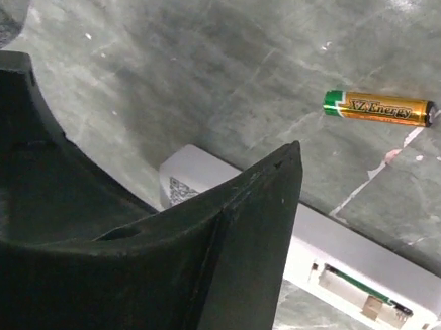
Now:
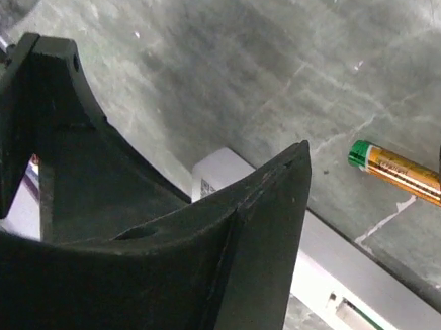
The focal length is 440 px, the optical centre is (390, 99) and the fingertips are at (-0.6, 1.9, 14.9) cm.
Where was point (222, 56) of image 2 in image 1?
[186, 50]
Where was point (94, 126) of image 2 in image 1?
[55, 143]
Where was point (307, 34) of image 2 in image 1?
[275, 21]
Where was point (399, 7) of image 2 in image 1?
out of view
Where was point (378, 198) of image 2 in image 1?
[349, 169]
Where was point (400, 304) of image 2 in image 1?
[382, 264]
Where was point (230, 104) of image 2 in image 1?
[195, 97]
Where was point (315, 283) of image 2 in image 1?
[297, 257]
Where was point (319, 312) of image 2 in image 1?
[303, 285]
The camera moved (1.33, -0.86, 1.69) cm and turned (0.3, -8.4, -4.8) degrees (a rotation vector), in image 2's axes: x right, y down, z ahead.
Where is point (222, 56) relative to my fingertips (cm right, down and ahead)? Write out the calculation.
Match in image 1: (186, 50)
Lens distortion: small
Without the rotation = (186, 50) rotated by (-0.3, 8.4, 4.8) degrees = (264, 42)
Parallax in x = 264 - 222 = 42 px
Pixels from centre = 264 - 390 = -126 px
Depth = (focal length * move right - pixels from centre * move ahead) / parallax = (440 * 1.33 - (-126) * 1.69) / 42 = (585.2 - (-212.94)) / 42 = 798.14 / 42 = 19.0 cm
Right of the camera = (x - centre x) * depth / focal length = (222 - 390) * 19.0 / 440 = -7.3 cm
Down from the camera = (y - centre y) * depth / focal length = (56 - 99) * 19.0 / 440 = -1.9 cm
From the fingertips = (right, down, depth) - fingertips = (-7.3, -1.9, 19.0) - (-0.6, 1.9, 14.9) = (-6.7, -3.8, 4.1) cm
Between the fingers? no
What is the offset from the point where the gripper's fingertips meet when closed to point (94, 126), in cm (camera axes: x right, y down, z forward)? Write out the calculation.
Match in image 1: (55, 143)
Lens distortion: small
Without the rotation = (55, 143) rotated by (-0.3, 8.4, 4.8) degrees = (145, 118)
Parallax in x = 145 - 94 = 51 px
Pixels from centre = 145 - 390 = -245 px
Depth = (focal length * move right - pixels from centre * move ahead) / parallax = (440 * 1.33 - (-245) * 1.69) / 51 = (585.2 - (-414.05)) / 51 = 999.25 / 51 = 19.6 cm
Right of the camera = (x - centre x) * depth / focal length = (94 - 390) * 19.6 / 440 = -13.2 cm
Down from the camera = (y - centre y) * depth / focal length = (126 - 99) * 19.6 / 440 = 1.2 cm
From the fingertips = (right, down, depth) - fingertips = (-13.2, 1.2, 19.6) - (-0.6, 1.9, 14.9) = (-12.6, -0.7, 4.7) cm
Between the fingers? no
